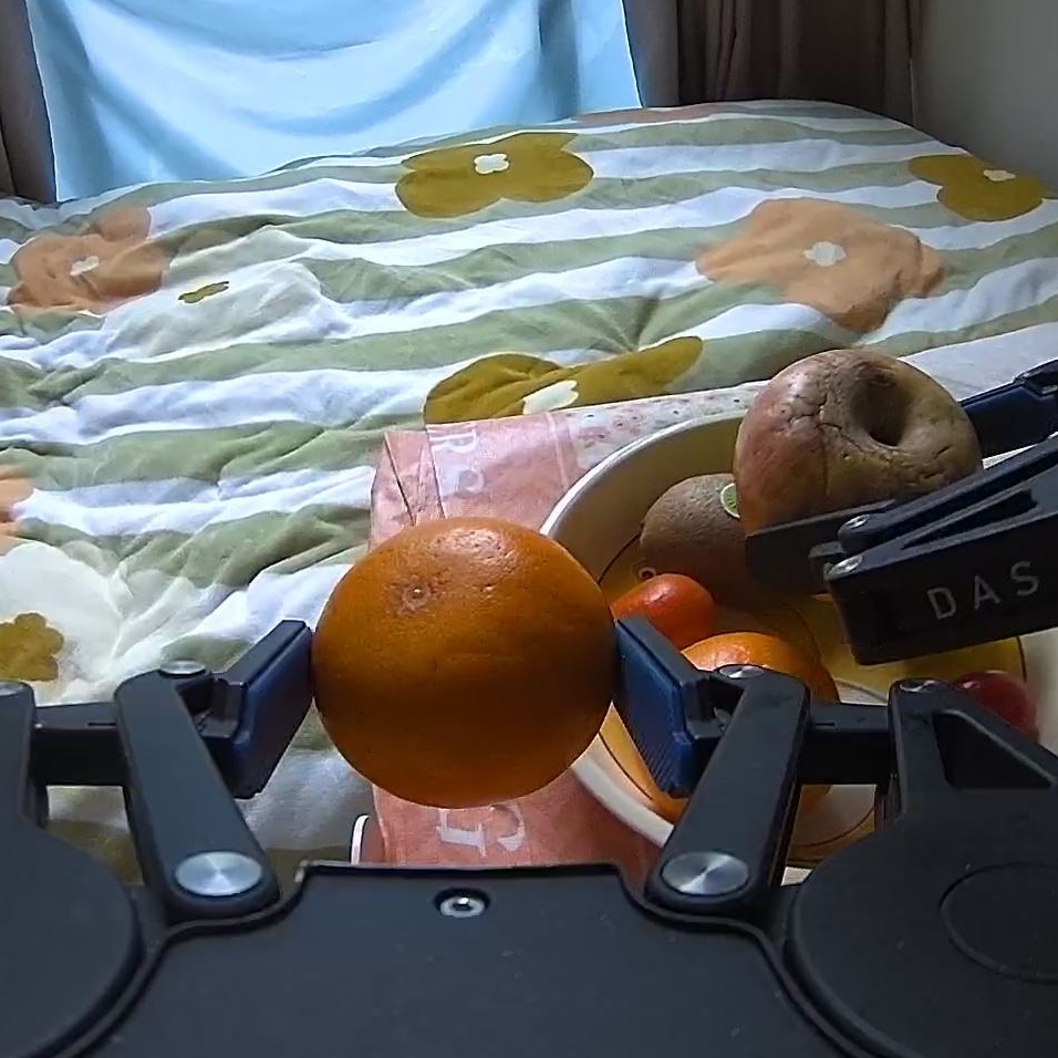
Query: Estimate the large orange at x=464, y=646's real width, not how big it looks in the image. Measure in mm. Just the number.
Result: 51
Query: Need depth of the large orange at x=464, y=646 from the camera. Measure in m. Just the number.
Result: 0.127
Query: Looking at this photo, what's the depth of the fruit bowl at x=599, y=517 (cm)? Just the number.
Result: 29.5
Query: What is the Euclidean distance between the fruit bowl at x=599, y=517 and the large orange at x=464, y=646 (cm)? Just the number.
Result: 17.5
